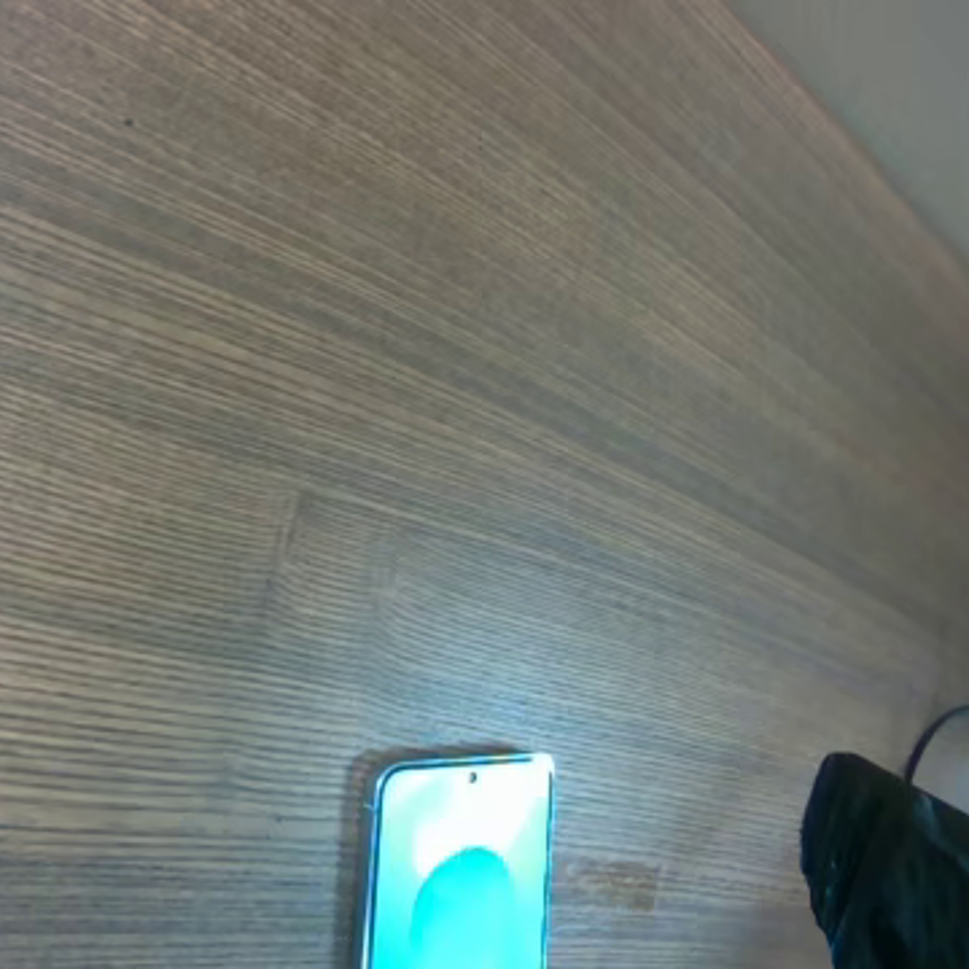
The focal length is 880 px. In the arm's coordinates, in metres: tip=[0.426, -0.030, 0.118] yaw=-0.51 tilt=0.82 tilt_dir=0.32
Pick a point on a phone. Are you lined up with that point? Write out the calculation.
Phone: pixel (458, 865)
Where the gripper would land if it went straight down: (55, 683)
Offset right in the picture ≈ 0.117 m
Offset up in the picture ≈ -0.059 m
Picture right, in the arm's axes = (cos(yaw), sin(yaw)) = (cos(-0.51), sin(-0.51)) = (0.873, -0.488)
Picture up, in the arm's axes = (-sin(yaw), cos(yaw)) = (0.488, 0.873)
Move = offset right × picture right + offset up × picture up = 0.117 × (0.873, -0.488) + (-0.059) × (0.488, 0.873) = (0.073, -0.109) m
Goal = tip + move = (0.426, -0.030) + (0.073, -0.109) = (0.499, -0.139) m
Length of the move = √(0.073² + (-0.109)²) = 0.131 m
Lined up (within 0.02 m)? 0.131 ≥ 0.02, so no
